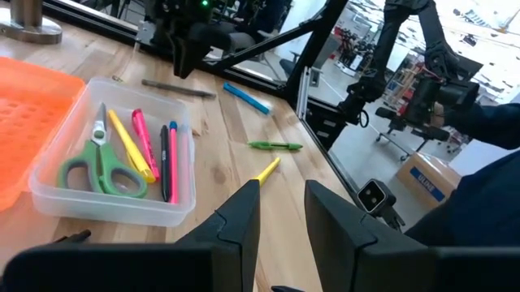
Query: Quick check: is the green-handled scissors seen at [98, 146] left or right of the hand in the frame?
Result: left
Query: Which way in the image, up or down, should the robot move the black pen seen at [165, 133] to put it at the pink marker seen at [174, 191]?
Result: down
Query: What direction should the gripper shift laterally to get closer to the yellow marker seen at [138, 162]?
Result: left
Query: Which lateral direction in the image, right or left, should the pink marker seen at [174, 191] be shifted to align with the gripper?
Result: right
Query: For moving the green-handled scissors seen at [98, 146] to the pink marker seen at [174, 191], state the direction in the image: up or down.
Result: down
